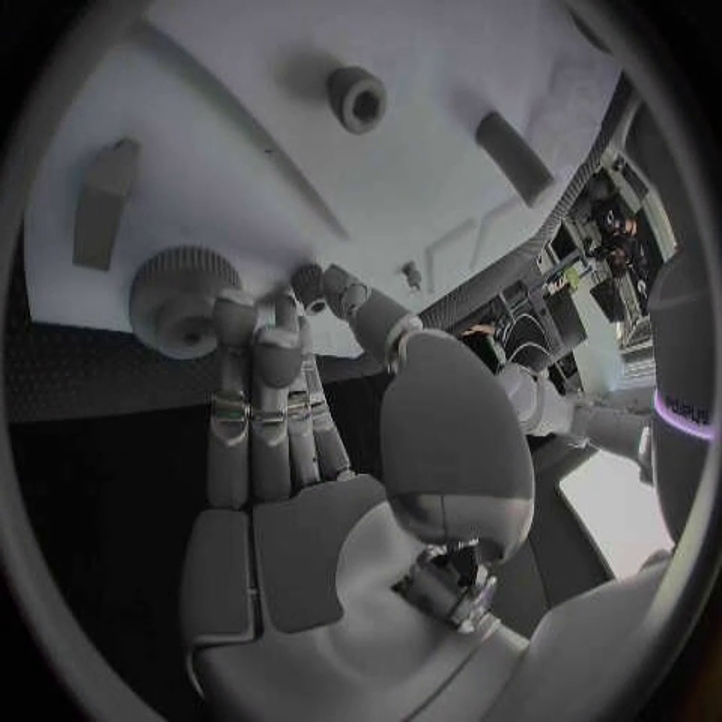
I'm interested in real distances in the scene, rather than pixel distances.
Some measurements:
**Question:** How long would a straight line from point (322, 136) to point (262, 226) be?
**Answer:** 4 cm

**Question:** Tell me how far it is between point (276, 214) and point (223, 274).
**Answer:** 3 cm

**Question:** Can you tell how far point (263, 276) is from the camera?
**Answer:** 11 cm

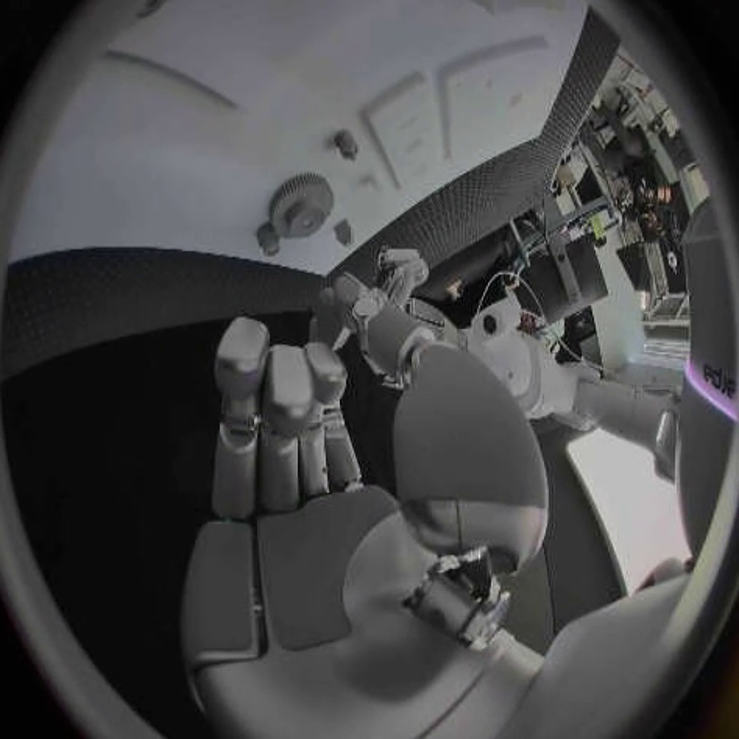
**Question:** How long would a straight line from the gear at pixel (306, 203) to point (275, 261) be?
**Answer:** 10 cm

**Question:** Tell me how far it is between point (350, 142) and point (286, 186).
**Answer:** 6 cm

**Question:** Can you tell how far point (286, 186) is from the camera?
**Answer:** 14 cm

